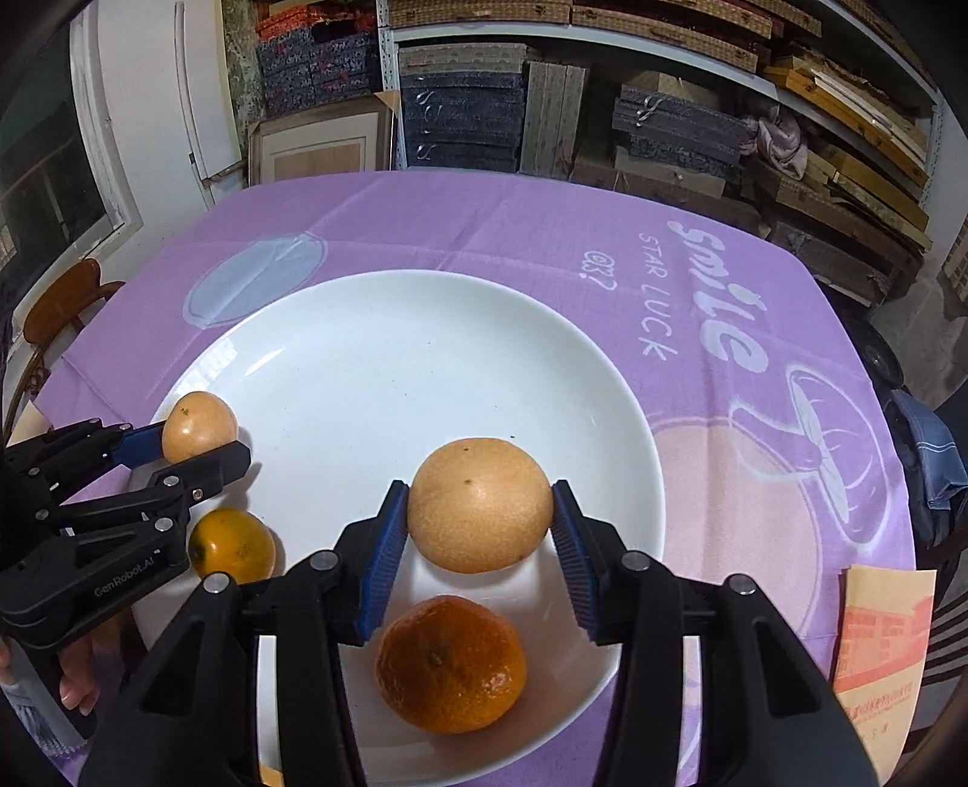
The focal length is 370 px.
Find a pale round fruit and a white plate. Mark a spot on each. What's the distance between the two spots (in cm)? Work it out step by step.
Pale round fruit: at (478, 509), depth ≈ 10.4 cm
White plate: at (354, 375), depth ≈ 20.6 cm
Offset in the image plane ≈ 8.4 cm
Depth offset = 20.6 − 10.4 = 10.2 cm
Straight-line distance = √(offset in the image plane² + depth offset²) = √(8.4² + 10.2²) = 13.2 cm
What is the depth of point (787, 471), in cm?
16.8
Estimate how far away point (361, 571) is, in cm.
7.5
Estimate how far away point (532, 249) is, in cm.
30.5
